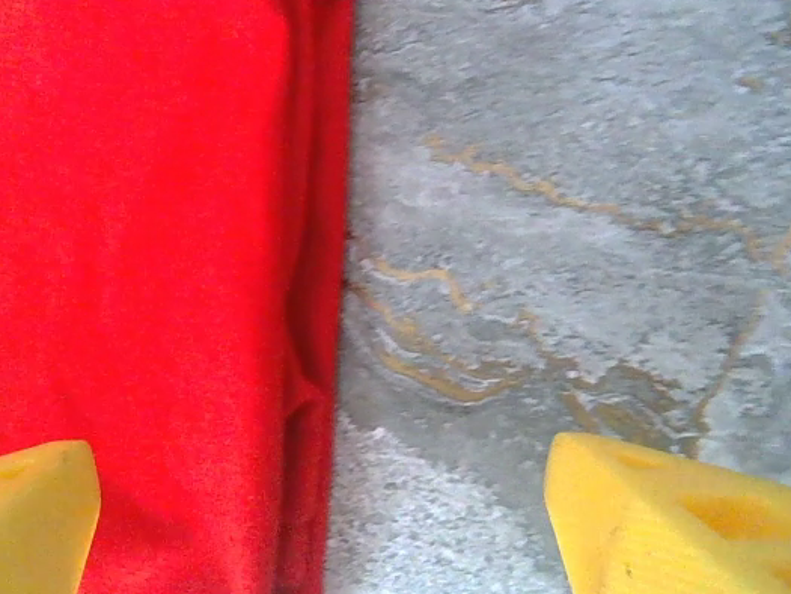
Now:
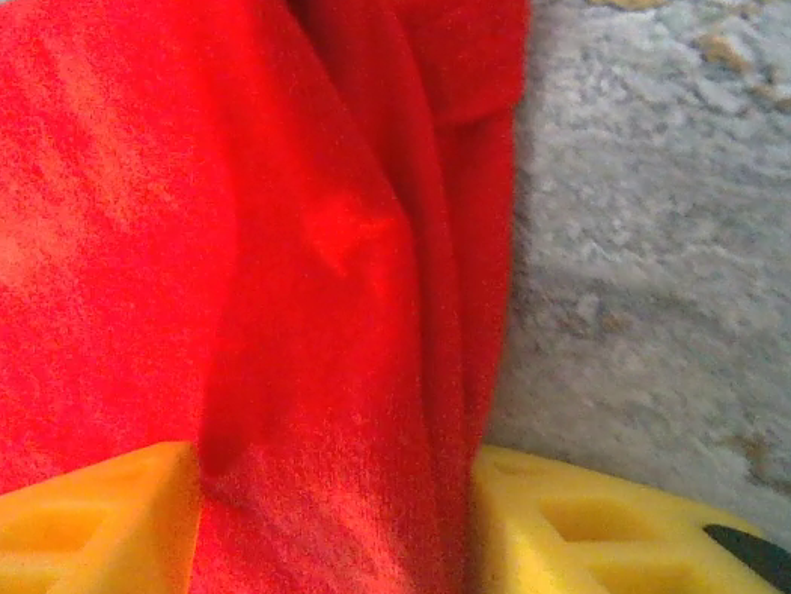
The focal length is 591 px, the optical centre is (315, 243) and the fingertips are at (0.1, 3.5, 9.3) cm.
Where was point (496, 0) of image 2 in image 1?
out of view
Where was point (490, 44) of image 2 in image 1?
out of view
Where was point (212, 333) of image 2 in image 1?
[175, 132]
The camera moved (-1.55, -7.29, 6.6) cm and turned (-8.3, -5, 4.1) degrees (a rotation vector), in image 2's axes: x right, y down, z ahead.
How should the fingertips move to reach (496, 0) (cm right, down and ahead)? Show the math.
Match in image 1: out of view, so can't triangulate
Estimated depth ~ 7.6 cm
Right of the camera = (x - centre x) * depth / focal length = (496 - 315) * 7.6 / 591 = 2.3 cm
Down from the camera = (y - centre y) * depth / focal length = (0 - 243) * 7.6 / 591 = -3.1 cm
From the fingertips = (right, down, depth) - fingertips = (2.3, -3.1, 7.6) - (0.1, 3.5, 9.3) = (2.2, -6.6, -1.7) cm
Between the fingers? no
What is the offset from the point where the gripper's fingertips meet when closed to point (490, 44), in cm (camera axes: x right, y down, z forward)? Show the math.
Match in image 1: out of view, so can't triangulate
Estimated depth ~ 7.8 cm
Right of the camera = (x - centre x) * depth / focal length = (490 - 315) * 7.8 / 591 = 2.3 cm
Down from the camera = (y - centre y) * depth / focal length = (44 - 243) * 7.8 / 591 = -2.6 cm
From the fingertips = (right, down, depth) - fingertips = (2.3, -2.6, 7.8) - (0.1, 3.5, 9.3) = (2.2, -6.1, -1.5) cm
Between the fingers? no
